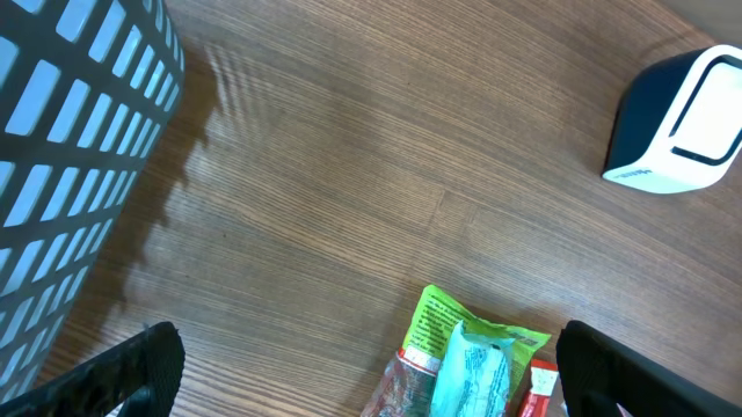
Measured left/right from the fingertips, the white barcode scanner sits 26 cm to the right.
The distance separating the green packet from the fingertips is 25 cm.
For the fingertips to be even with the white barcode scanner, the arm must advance 25 cm.
